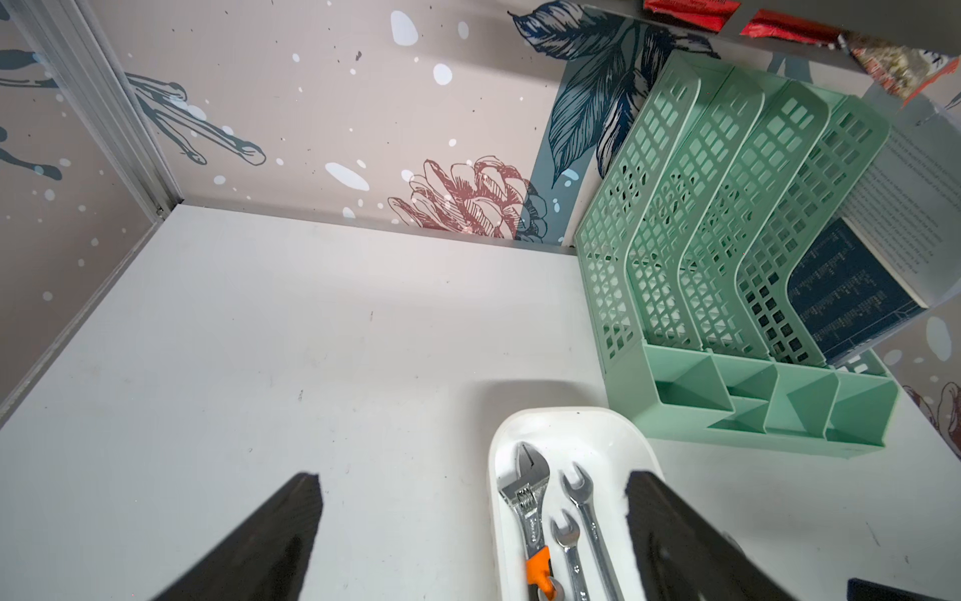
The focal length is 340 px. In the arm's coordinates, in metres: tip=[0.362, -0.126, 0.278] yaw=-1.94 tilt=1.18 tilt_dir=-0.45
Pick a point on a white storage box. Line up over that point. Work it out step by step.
White storage box: pixel (566, 416)
Spot straight below the gripper: (415, 562)
Error right in the picture: about 0.138 m
Error up in the picture: about 0.110 m
Picture right, in the arm's axes = (cos(yaw), sin(yaw)) = (cos(-1.94), sin(-1.94)) = (-0.361, -0.933)
Picture up, in the arm's axes = (-sin(yaw), cos(yaw)) = (0.933, -0.361)
Move = error right * picture right + error up * picture up = 0.138 * (-0.361, -0.933) + 0.110 * (0.933, -0.361) = (0.053, -0.168) m
New position = tip + move = (0.362, -0.126) + (0.053, -0.168) = (0.415, -0.294) m
Length of the move = sqrt(0.053^2 + (-0.168)^2) = 0.176 m
Already lined up (within 0.02 m)? 0.176 >= 0.02, so no
